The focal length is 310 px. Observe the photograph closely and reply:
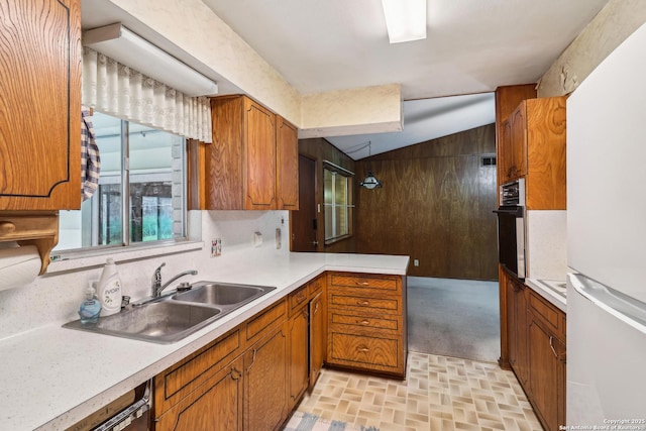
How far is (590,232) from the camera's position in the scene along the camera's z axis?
0.81m

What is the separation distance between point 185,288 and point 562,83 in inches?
108

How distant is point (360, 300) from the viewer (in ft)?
7.83

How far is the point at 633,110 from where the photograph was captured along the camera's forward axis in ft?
2.05

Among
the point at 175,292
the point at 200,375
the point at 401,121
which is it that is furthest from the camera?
the point at 401,121

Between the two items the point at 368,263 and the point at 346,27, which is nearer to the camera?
the point at 346,27

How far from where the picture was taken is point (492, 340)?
10.1ft

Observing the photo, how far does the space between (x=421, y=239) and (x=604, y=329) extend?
559 centimetres

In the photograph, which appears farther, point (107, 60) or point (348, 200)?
point (348, 200)

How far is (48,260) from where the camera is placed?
1.00 metres

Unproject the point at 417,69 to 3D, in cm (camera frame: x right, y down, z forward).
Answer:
(71, -110, 230)

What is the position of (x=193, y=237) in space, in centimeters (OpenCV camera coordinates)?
(-85, 14, 199)

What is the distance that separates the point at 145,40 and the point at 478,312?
4383 millimetres

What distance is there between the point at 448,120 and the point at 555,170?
3.29m

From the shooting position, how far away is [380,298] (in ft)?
7.68

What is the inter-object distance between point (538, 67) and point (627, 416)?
243cm

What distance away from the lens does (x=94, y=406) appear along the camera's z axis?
29.2 inches

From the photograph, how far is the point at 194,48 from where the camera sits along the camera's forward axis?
58.7 inches

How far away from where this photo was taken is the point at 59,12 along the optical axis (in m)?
0.88

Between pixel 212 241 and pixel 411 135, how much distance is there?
4.39m

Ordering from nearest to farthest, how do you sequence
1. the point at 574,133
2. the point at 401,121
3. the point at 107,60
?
the point at 574,133 < the point at 107,60 < the point at 401,121

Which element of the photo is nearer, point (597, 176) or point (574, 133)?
point (597, 176)

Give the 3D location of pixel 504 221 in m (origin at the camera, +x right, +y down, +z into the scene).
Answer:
(1.47, 0.05, 2.47)
